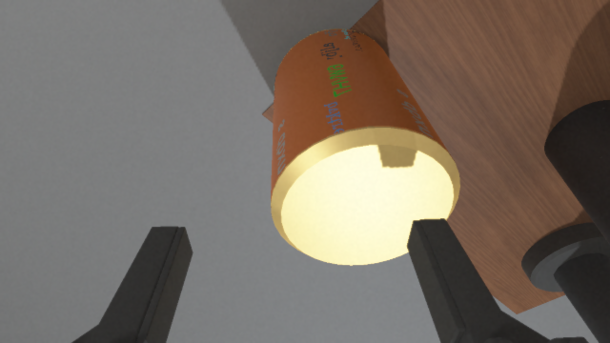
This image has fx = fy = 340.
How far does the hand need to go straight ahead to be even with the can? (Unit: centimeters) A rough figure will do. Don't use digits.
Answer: Two centimetres
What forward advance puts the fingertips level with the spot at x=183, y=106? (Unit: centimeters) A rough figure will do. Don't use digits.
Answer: Thirteen centimetres
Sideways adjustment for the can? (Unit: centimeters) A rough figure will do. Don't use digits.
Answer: Two centimetres right
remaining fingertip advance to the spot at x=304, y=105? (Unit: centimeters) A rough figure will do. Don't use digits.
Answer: Five centimetres
